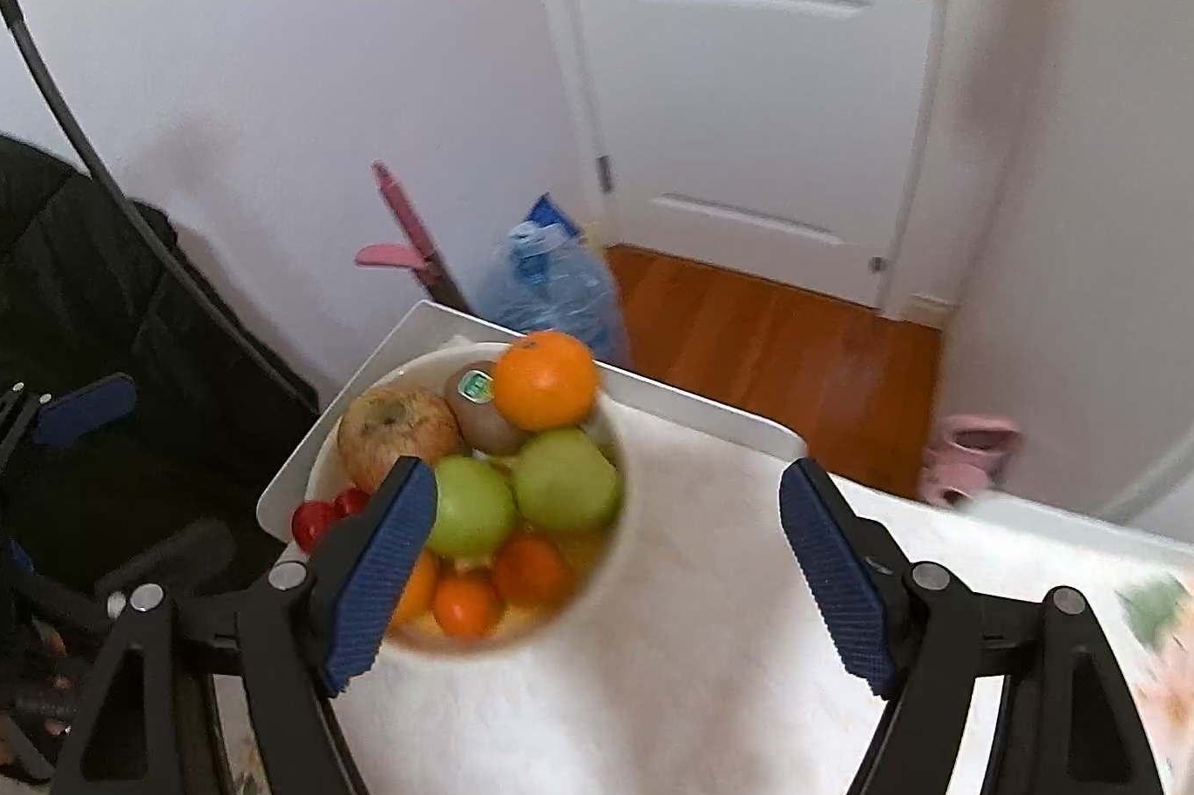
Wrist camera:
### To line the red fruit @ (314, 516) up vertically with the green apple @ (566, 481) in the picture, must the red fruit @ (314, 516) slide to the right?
yes

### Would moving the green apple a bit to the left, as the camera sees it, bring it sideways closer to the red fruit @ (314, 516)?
yes

